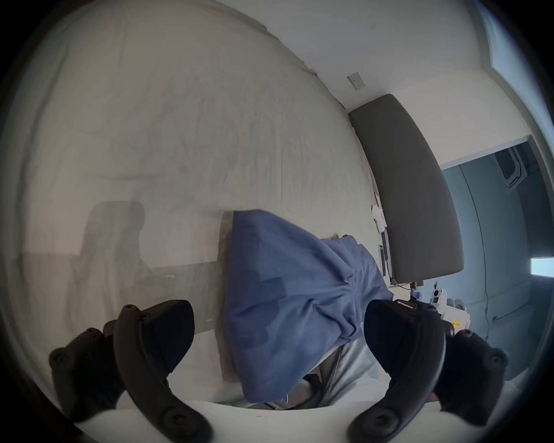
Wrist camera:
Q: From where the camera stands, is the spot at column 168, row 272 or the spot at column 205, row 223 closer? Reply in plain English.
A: It's the spot at column 168, row 272.
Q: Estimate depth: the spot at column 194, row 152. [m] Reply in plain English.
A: Looks like 0.135 m.
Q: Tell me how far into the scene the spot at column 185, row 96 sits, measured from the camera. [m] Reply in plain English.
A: 0.132 m or so.
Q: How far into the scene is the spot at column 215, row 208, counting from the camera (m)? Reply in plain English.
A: I'd estimate 0.142 m.
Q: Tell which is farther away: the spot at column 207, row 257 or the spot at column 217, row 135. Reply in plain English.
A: It's the spot at column 217, row 135.
